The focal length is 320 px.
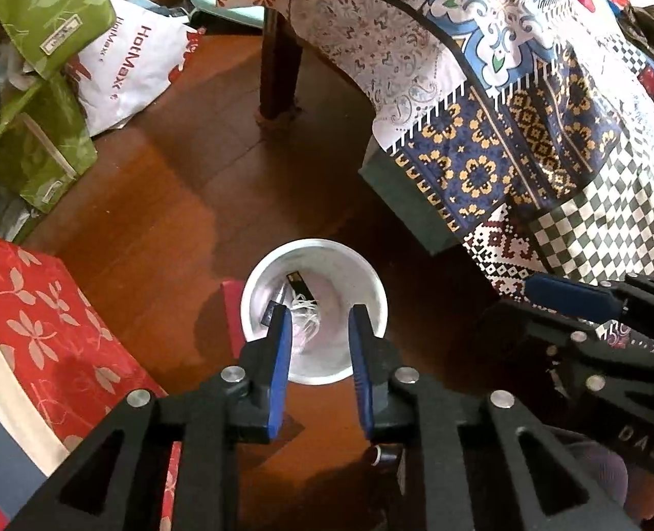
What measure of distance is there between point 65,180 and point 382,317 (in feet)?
2.15

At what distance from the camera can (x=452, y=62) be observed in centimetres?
19.3

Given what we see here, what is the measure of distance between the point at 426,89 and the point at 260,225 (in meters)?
0.43

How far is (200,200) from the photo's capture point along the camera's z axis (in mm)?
564

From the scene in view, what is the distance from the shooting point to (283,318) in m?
0.11

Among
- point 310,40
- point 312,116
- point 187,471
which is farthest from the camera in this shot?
point 312,116

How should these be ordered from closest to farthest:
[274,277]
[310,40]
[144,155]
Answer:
1. [310,40]
2. [274,277]
3. [144,155]

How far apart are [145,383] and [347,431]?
382 millimetres

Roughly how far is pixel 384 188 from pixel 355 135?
15.4cm

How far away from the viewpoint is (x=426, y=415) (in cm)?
6.5

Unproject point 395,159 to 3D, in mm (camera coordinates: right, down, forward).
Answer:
(59, -91, 256)

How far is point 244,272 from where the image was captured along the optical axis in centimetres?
56.3

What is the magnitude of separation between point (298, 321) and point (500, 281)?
0.34m

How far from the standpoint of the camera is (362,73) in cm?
28.3

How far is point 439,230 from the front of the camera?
0.57 meters

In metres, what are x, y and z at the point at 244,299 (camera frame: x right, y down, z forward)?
(-0.100, 0.042, 0.370)

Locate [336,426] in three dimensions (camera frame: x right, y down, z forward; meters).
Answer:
(0.020, 0.315, 0.554)

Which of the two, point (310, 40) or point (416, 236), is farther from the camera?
point (416, 236)

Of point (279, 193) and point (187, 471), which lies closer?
point (187, 471)

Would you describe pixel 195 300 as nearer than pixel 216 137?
Yes

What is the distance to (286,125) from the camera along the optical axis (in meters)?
0.62

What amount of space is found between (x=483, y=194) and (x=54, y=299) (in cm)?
59.8

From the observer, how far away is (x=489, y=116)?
0.23 meters
